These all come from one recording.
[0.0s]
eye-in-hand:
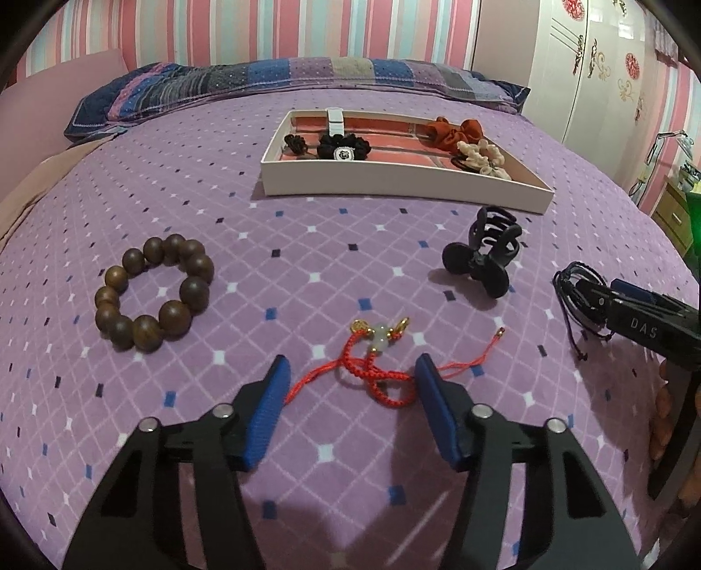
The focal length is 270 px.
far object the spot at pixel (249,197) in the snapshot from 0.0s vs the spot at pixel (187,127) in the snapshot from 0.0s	The spot at pixel (187,127) in the snapshot from 0.0s.
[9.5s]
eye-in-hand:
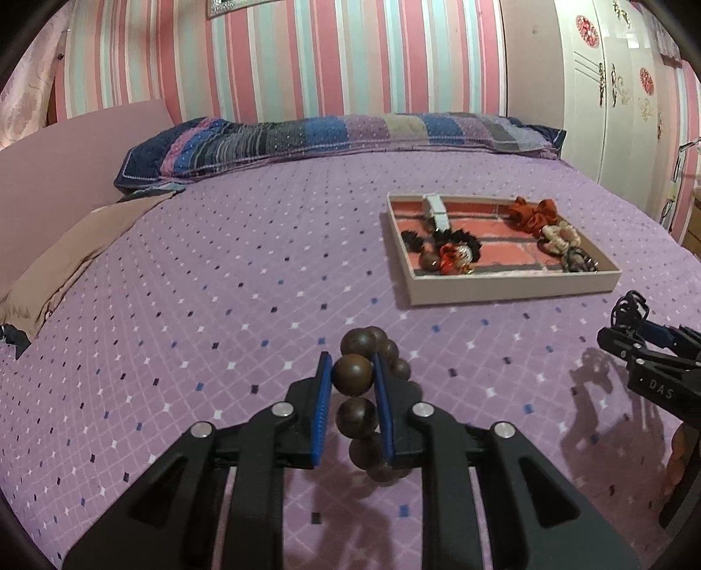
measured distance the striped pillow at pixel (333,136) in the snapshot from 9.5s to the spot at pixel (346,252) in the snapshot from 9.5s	782 mm.
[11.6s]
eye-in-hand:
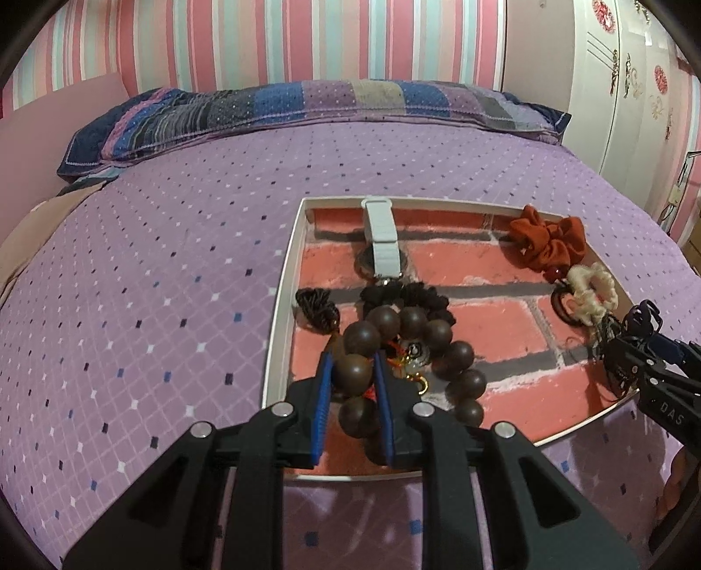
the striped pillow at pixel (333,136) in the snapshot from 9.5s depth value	930 mm.
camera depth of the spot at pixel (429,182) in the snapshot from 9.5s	599 mm.
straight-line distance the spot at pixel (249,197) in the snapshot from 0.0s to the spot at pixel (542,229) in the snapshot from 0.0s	310 mm.
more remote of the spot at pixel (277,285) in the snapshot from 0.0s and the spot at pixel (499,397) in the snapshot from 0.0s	The spot at pixel (277,285) in the snapshot from 0.0s.
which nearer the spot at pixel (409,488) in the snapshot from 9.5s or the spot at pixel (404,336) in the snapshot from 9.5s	The spot at pixel (409,488) in the snapshot from 9.5s.
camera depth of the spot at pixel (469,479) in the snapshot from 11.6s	46 mm.
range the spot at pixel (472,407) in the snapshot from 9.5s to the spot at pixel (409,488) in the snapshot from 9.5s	78 mm.
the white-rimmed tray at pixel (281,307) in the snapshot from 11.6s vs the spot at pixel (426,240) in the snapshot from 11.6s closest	The white-rimmed tray at pixel (281,307) in the snapshot from 11.6s.
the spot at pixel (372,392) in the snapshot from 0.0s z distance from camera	119 mm.
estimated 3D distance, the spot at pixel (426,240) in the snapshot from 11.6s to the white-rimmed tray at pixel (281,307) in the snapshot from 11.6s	168 mm.
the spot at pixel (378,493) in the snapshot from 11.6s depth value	111 mm.
